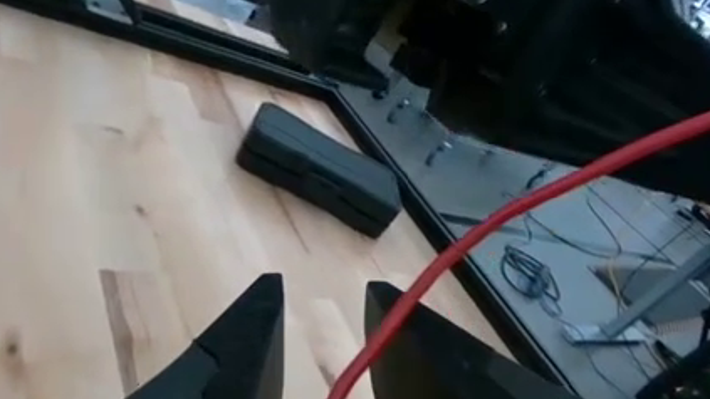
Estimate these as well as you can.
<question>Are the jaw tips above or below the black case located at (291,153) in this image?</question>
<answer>below</answer>
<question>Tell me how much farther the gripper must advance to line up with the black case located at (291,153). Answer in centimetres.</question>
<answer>37.7 cm</answer>
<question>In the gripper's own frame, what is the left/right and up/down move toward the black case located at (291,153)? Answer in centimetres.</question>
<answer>right by 0.2 cm, then down by 7.0 cm</answer>
